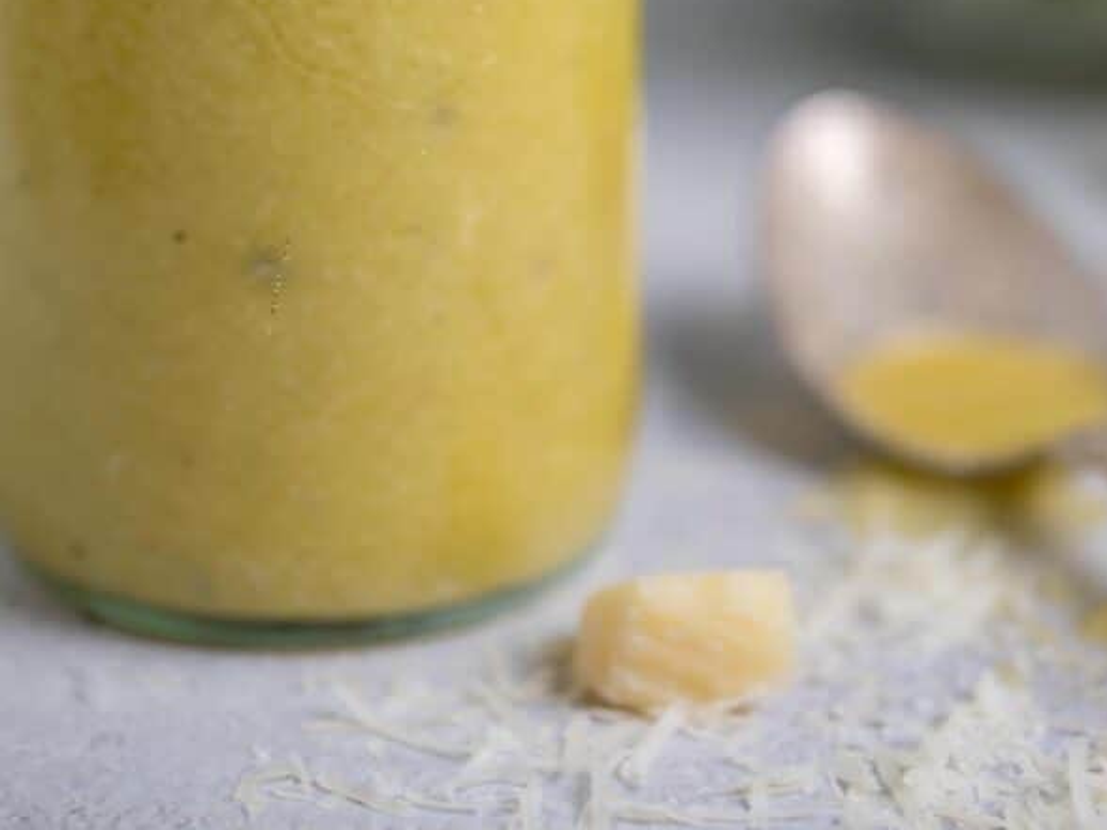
Prompt: Distance of the dressing on spoon at [978, 392] relative to point [110, 17], in millimeters? Answer in JSON.
Response: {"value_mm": 113}

Prompt: Distance of the cheese chunk at [686, 638] relative to point [300, 509], in millimeters? Answer in JSON.
Response: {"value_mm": 39}

Prompt: Distance of point [834, 413] relative to point [1000, 512], in millimeters? Answer in JSON.
Response: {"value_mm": 22}

